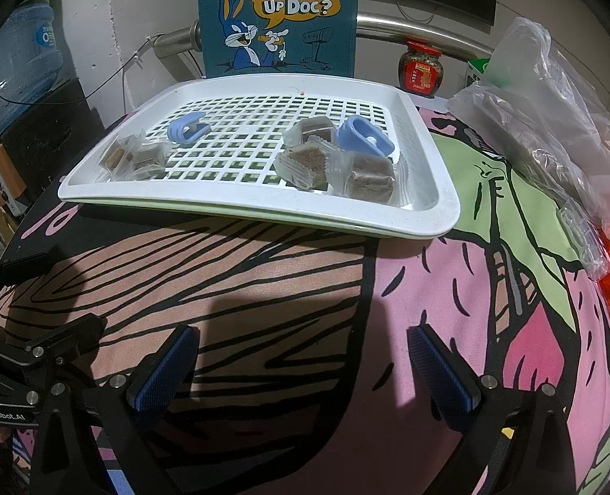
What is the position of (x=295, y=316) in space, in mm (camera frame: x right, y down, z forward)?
(-4, 33, 118)

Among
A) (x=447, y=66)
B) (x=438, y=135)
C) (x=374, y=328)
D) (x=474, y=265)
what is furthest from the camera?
(x=447, y=66)

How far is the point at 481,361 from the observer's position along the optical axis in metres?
0.097

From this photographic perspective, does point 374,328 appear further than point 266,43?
No

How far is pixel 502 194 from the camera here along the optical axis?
180mm

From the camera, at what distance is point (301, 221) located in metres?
0.115

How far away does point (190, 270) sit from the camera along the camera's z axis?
0.133 m

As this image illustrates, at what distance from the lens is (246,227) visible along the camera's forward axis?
0.153 m

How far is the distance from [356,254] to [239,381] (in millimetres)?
91

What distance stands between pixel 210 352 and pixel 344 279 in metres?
0.077

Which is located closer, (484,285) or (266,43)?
(484,285)

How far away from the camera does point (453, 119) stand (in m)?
0.272

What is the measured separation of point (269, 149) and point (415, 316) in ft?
0.519

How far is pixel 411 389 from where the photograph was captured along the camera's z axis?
0.308 ft

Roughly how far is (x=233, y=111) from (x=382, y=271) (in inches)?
9.26

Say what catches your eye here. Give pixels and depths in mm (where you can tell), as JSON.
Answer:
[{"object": "white slotted tray", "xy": [444, 202], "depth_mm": 119}, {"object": "clear plastic bag", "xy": [546, 103]}, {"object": "red-labelled jar", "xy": [419, 68], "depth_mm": 320}]

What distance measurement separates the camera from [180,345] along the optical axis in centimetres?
8.7

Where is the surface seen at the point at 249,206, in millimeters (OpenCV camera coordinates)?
(-25, -19, 113)
